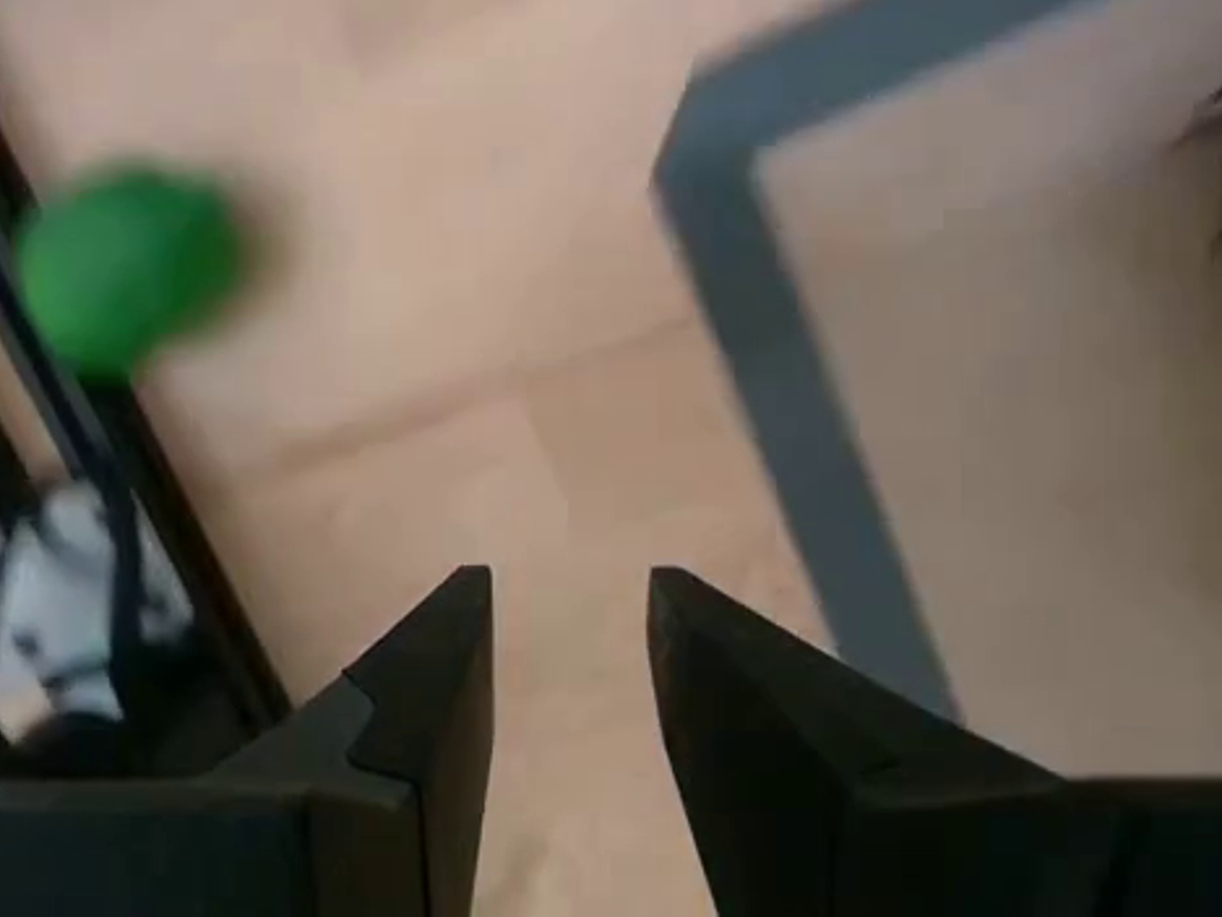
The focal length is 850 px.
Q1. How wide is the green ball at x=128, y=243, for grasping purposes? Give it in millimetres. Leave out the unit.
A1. 59

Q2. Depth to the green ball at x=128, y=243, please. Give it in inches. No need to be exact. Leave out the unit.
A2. 8

